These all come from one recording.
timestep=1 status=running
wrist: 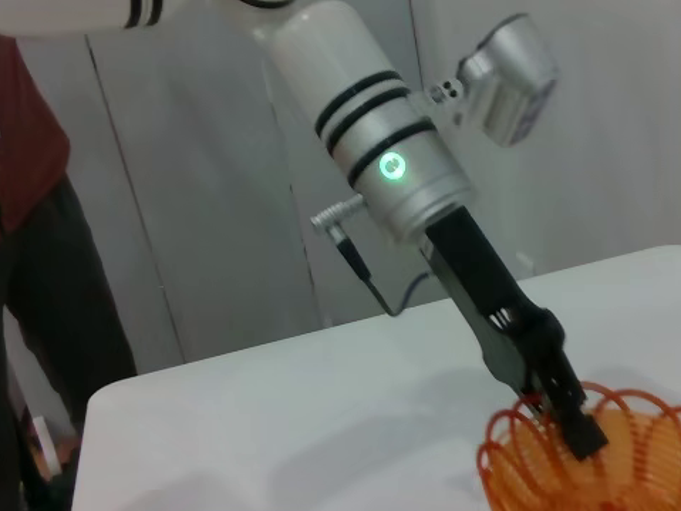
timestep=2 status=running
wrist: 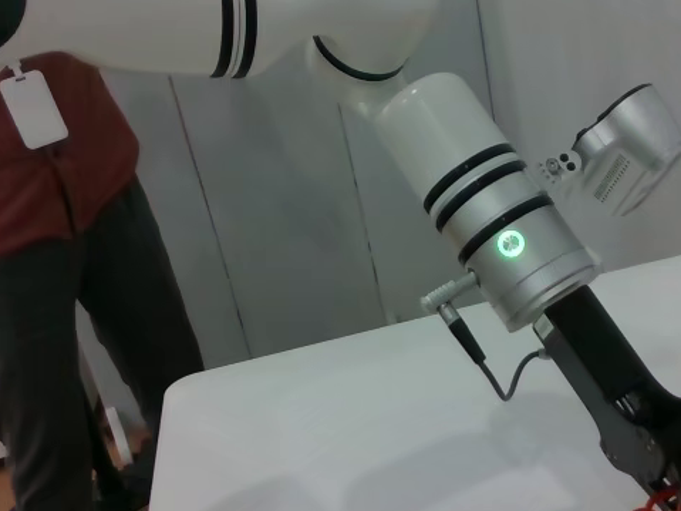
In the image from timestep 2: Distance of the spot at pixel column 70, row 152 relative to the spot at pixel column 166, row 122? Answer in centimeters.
80
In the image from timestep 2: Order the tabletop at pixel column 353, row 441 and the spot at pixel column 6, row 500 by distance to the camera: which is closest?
tabletop at pixel column 353, row 441
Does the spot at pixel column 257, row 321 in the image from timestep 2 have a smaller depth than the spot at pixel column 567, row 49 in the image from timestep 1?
No.
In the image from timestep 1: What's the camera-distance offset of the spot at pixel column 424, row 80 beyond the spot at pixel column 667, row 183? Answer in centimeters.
104
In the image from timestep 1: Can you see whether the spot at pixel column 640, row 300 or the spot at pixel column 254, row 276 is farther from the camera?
spot at pixel column 254, row 276
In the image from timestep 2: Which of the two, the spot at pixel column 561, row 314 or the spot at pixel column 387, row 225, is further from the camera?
spot at pixel column 387, row 225
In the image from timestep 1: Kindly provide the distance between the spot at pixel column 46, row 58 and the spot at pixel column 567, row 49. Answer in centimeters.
122
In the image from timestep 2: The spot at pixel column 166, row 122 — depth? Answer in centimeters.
202
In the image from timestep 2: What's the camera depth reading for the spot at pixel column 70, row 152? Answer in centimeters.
124
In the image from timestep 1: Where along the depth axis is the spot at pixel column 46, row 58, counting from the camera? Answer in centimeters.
194
